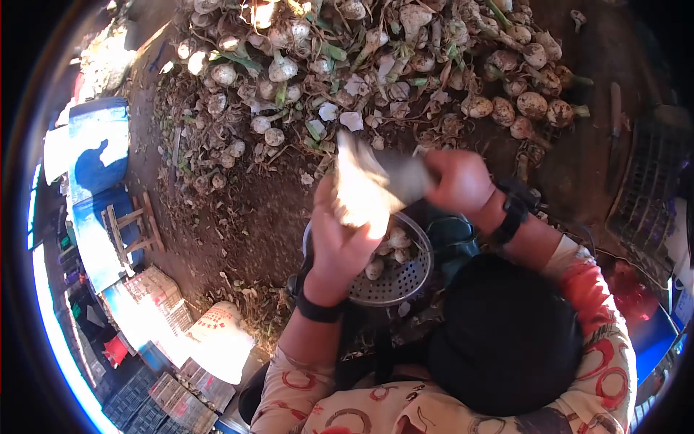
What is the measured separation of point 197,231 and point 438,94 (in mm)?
861

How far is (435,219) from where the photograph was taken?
43.1 centimetres

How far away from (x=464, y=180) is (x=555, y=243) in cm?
14.9

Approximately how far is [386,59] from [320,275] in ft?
1.166

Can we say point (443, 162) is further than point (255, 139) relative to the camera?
No

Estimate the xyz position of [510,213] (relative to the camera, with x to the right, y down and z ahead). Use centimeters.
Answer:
(17.6, -0.8, 23.0)

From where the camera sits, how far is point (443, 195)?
25.3 centimetres

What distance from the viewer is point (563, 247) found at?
194mm

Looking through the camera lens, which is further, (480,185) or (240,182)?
(240,182)

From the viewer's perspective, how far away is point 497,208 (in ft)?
0.777

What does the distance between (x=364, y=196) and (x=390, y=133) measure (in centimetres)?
28.3

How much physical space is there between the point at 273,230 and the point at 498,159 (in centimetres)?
57.7

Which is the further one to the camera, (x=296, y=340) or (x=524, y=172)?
(x=524, y=172)

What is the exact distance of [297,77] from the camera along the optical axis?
0.352 meters

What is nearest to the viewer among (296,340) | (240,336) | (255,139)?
(296,340)

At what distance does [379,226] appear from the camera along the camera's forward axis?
196 millimetres

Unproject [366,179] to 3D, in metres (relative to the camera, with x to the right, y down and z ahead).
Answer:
(0.001, -0.035, 0.194)

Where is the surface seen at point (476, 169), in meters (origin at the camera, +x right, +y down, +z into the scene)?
(0.132, -0.060, 0.240)

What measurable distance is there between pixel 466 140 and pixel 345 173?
1.077 ft

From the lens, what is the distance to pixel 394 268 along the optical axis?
0.530 m

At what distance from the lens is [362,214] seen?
190 mm

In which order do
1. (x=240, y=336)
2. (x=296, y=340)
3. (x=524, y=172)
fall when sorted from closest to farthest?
(x=296, y=340)
(x=524, y=172)
(x=240, y=336)

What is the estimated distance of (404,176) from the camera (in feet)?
0.755
